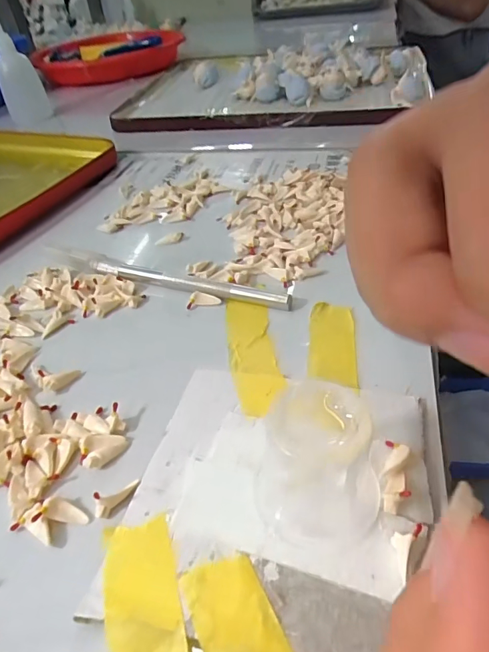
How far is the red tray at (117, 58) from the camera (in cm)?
66.9
